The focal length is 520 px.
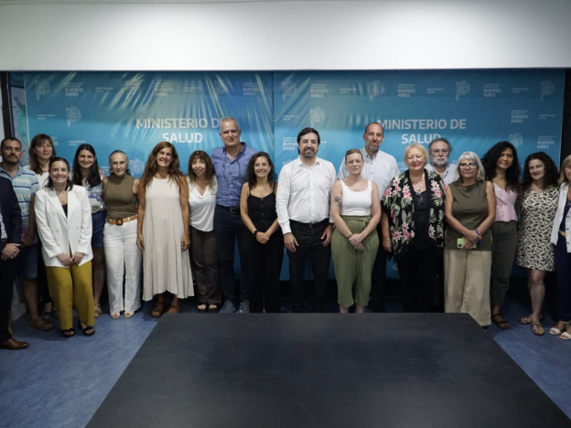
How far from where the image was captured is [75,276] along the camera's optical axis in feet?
14.5

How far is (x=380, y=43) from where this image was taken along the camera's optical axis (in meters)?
5.11

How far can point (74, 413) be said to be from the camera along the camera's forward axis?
131 inches

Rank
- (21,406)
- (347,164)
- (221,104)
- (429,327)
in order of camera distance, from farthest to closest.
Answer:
1. (221,104)
2. (347,164)
3. (21,406)
4. (429,327)

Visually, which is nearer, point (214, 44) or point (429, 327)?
point (429, 327)

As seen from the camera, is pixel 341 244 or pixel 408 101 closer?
pixel 341 244

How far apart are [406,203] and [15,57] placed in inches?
160

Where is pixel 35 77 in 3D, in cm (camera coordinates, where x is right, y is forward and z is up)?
(-259, 531, 142)

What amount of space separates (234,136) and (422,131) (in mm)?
2004

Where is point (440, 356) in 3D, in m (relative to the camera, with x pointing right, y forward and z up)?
(0.66, 2.19, -0.60)

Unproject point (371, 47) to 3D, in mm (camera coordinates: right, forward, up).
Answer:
(856, 5111, 1653)

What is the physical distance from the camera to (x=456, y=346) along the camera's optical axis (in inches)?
90.7

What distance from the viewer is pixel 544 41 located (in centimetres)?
509

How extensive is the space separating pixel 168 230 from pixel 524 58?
12.7 ft

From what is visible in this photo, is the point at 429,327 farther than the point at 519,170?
No

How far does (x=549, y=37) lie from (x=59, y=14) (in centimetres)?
483

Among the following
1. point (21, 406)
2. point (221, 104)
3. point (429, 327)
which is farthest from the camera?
point (221, 104)

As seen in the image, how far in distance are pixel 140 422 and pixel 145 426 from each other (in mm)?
35

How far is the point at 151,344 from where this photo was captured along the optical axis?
7.67 feet

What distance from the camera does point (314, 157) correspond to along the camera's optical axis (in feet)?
14.9

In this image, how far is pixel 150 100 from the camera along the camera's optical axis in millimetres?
5364

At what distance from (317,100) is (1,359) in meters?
3.73

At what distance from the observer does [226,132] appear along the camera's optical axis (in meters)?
4.81
